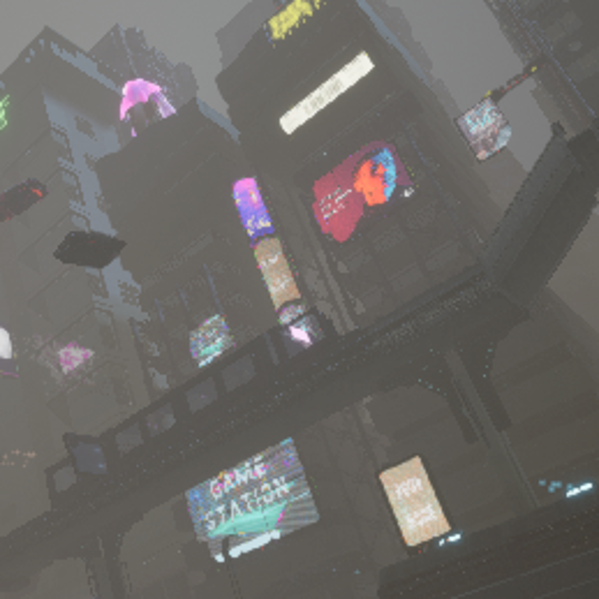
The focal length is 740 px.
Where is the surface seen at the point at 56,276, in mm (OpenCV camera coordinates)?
(-25166, -2273, 73234)

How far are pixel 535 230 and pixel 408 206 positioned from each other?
1373 centimetres

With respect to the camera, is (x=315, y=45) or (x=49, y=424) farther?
(x=49, y=424)

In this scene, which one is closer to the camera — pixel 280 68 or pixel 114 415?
pixel 280 68

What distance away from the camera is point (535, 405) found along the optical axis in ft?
138

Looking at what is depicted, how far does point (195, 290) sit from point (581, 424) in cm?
2761

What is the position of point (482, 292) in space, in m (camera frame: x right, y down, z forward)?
(7.82, -0.18, 34.72)

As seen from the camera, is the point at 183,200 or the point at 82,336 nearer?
the point at 183,200

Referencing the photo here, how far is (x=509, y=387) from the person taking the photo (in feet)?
145

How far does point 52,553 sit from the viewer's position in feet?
160

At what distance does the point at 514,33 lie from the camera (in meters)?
52.1

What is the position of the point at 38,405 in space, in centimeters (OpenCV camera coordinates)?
(-2620, 1066, 7003)

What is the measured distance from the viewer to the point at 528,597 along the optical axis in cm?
2990

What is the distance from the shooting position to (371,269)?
166 ft

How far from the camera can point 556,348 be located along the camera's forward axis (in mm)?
43569

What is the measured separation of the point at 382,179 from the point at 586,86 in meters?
11.9

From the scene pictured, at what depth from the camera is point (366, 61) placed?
53.1m

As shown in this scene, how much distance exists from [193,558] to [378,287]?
2274 cm

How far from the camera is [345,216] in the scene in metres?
49.3

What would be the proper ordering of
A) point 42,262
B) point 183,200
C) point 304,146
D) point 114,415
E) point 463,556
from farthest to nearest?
point 42,262, point 114,415, point 183,200, point 304,146, point 463,556

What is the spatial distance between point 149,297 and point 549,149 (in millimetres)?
35303

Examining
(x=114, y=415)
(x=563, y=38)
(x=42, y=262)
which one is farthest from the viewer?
(x=42, y=262)

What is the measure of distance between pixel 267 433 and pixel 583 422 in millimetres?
16359
